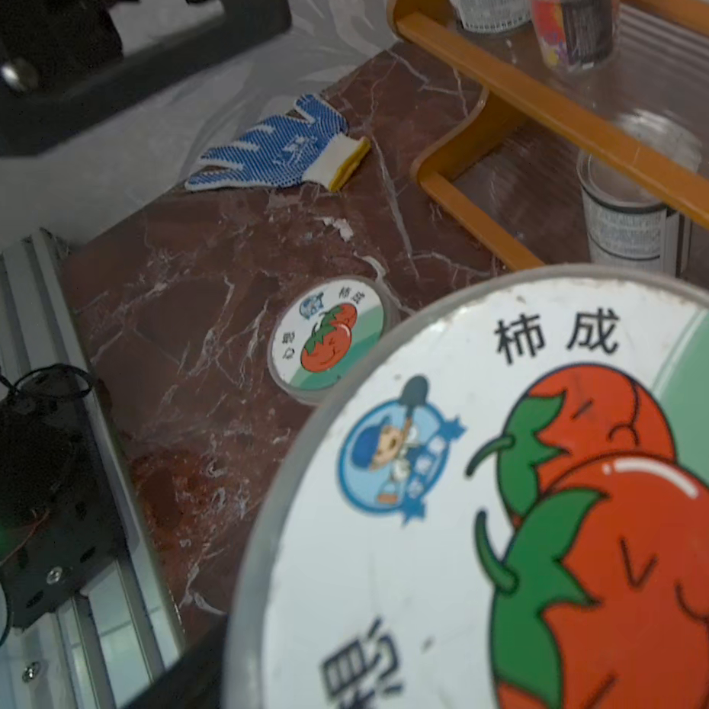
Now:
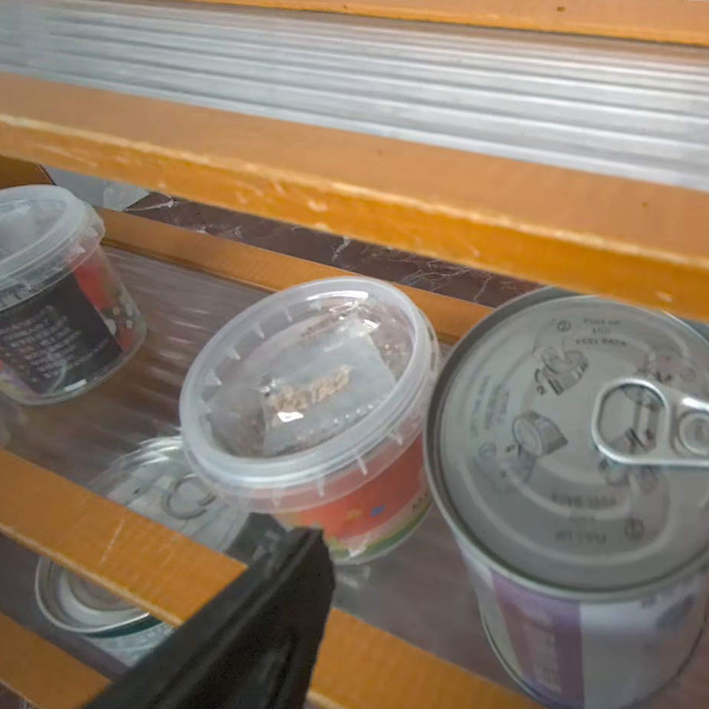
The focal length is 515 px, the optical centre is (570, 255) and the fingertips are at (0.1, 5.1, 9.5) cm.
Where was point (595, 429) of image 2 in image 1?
out of view
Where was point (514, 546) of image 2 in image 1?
out of view
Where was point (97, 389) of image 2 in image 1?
[595, 73]
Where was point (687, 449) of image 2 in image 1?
out of view
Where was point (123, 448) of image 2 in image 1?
[616, 112]
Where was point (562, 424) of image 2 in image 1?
out of view
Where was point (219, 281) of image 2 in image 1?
[660, 19]
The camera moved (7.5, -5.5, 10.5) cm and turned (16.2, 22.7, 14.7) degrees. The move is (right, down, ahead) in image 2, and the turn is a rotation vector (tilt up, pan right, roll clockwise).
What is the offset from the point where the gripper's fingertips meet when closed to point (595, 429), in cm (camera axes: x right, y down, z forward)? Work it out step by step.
Same point in image 1: out of view, so can't triangulate
Depth by eye ≈ 11.3 cm
Right of the camera ≈ 0.5 cm
Down from the camera ≈ 3.6 cm
From the fingertips = (right, down, depth) - fingertips = (0.5, 3.6, 11.3) - (0.1, 5.1, 9.5) = (0.4, -1.5, 1.8) cm
Between the fingers? no
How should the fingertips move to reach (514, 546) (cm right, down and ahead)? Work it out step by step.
Same point in image 1: out of view, so can't triangulate
Depth by eye ≈ 9.8 cm
Right of the camera ≈ -1.1 cm
Down from the camera ≈ 5.2 cm
From the fingertips = (right, down, depth) - fingertips = (-1.1, 5.2, 9.8) - (0.1, 5.1, 9.5) = (-1.2, 0.1, 0.3) cm
Between the fingers? yes
